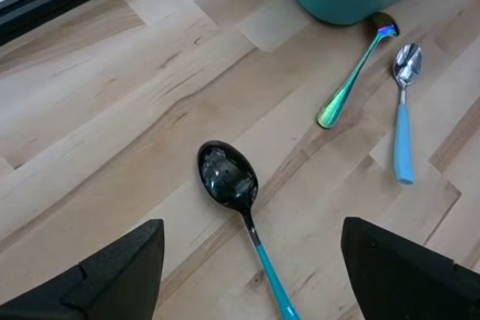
Along the gripper's pointing direction, the iridescent green spoon at (387, 28) lies ahead of the fingertips by 0.303 meters.
Getting the TCP in line with the iridescent green spoon at (387, 28) takes 0.161 meters to the right and 0.067 meters up.
In the pointing direction, the distance still to close between the jaws and the teal-handled spoon at (230, 179) is 0.160 meters.
The axial distance from the jaws to the blue handle at (401, 142) is 0.217 meters.
